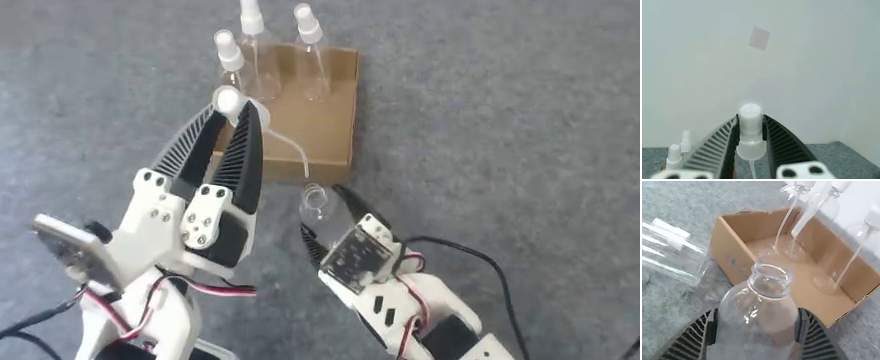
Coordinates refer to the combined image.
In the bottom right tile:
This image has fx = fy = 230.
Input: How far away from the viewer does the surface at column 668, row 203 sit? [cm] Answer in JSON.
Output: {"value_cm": 31.8}
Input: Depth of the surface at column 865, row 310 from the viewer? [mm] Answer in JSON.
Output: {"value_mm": 321}
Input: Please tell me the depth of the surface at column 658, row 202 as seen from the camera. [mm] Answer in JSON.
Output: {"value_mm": 312}
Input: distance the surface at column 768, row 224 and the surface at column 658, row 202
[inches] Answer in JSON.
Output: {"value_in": 6.1}
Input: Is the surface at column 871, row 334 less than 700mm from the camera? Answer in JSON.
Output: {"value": true}
